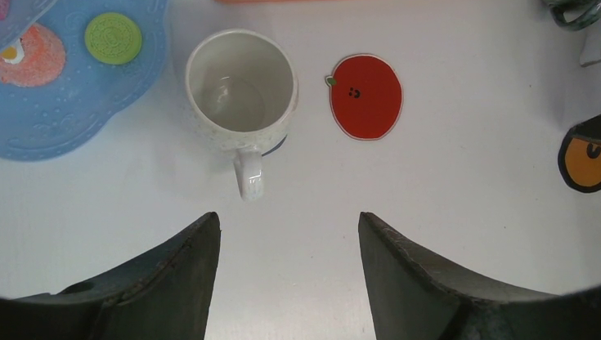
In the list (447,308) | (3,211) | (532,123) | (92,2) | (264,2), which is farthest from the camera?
(532,123)

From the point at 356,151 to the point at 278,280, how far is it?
0.488ft

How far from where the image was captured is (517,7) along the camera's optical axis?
16.35 inches

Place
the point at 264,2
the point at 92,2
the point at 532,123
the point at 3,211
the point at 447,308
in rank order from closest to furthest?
the point at 447,308 → the point at 3,211 → the point at 92,2 → the point at 264,2 → the point at 532,123

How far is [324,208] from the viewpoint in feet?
1.133

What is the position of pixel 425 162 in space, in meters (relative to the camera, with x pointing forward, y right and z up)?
(0.375, 0.132, 0.008)

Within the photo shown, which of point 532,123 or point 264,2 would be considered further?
point 532,123

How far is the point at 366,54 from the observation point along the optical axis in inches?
14.42

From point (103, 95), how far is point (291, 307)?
10.03 inches

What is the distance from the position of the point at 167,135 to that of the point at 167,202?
0.061m

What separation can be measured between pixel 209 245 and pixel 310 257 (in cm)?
22.4

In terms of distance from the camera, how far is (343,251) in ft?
1.139

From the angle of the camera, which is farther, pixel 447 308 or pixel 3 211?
pixel 3 211

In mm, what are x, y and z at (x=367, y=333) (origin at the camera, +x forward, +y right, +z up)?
(347, 67, -164)

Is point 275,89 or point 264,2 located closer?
point 275,89

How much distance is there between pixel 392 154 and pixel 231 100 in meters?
0.171

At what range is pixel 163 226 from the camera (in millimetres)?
309

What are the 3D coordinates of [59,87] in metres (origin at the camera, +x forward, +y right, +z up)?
(0.292, -0.204, 0.069)

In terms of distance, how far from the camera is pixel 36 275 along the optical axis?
283 millimetres

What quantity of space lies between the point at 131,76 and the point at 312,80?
0.166 meters

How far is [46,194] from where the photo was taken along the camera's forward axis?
289mm

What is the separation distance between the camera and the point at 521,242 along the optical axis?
39.7 cm

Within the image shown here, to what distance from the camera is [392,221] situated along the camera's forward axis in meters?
0.362
